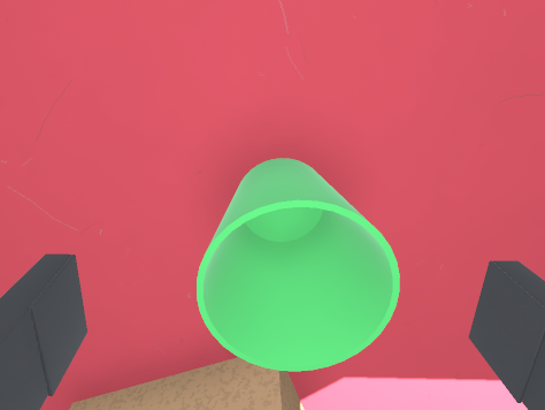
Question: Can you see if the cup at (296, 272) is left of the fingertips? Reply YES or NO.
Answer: NO

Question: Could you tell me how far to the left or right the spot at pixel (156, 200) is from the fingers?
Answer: left by 69 mm

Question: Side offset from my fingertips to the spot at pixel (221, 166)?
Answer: left by 25 mm

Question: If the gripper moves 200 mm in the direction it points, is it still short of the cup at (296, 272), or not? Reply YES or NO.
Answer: NO

